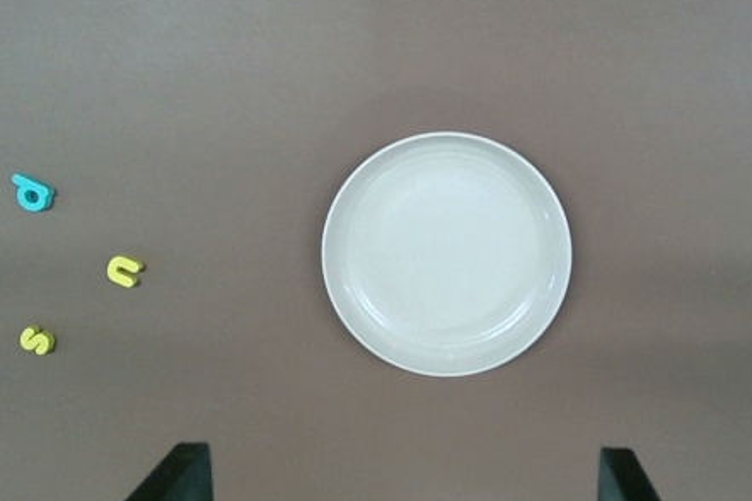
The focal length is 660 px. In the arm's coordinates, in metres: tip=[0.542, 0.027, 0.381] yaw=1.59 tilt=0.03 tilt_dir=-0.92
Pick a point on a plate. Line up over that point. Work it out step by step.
Plate: at (447, 237)
Spot straight below the gripper: (449, 232)
Offset right in the image ~ -0.001 m
Offset up in the image ~ -0.004 m
Image right, in the arm's axes = (cos(yaw), sin(yaw)) = (cos(1.59), sin(1.59)) = (-0.019, 1.000)
Image up, in the arm's axes = (-sin(yaw), cos(yaw)) = (-1.000, -0.019)
Move = offset right * image right + offset up * image up = -0.001 * (-0.019, 1.000) + (-0.004) * (-1.000, -0.019) = (0.004, -0.001) m
New position = tip + move = (0.542, 0.027) + (0.004, -0.001) = (0.546, 0.026) m
Length of the move = sqrt(0.004**2 + (-0.001)**2) = 0.004 m
Already lined up (within 0.02 m)? 0.004 < 0.02, so yes
